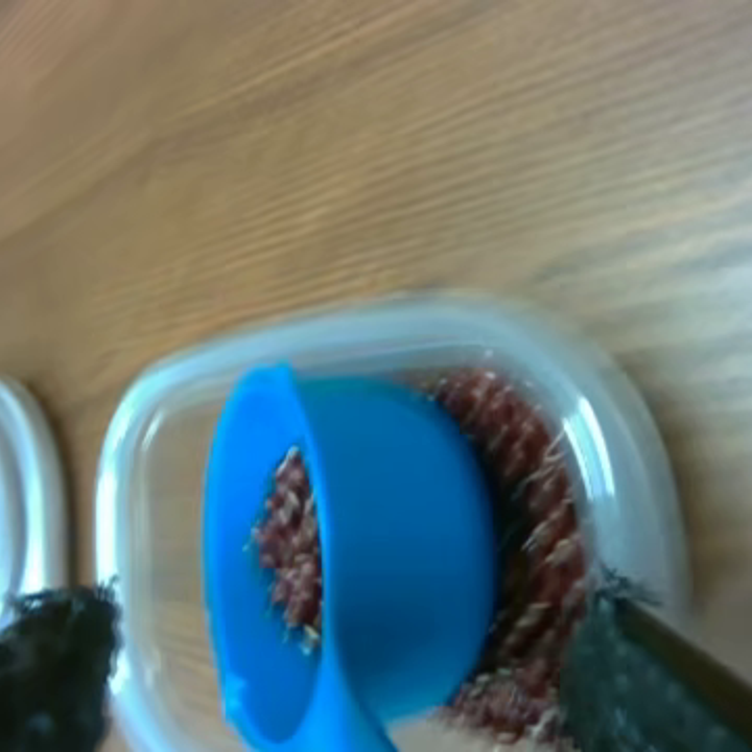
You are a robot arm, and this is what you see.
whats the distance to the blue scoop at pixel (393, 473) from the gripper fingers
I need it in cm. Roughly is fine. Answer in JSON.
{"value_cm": 4}

